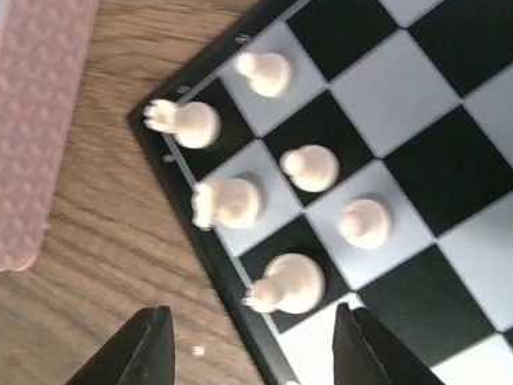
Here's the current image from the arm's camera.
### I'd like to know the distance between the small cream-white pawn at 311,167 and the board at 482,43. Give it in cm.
Just about 6.7 cm.

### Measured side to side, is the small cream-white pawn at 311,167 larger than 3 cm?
No

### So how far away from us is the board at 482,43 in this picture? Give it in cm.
Its depth is about 16.8 cm.

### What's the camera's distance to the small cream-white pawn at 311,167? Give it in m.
The camera is 0.175 m from the small cream-white pawn at 311,167.

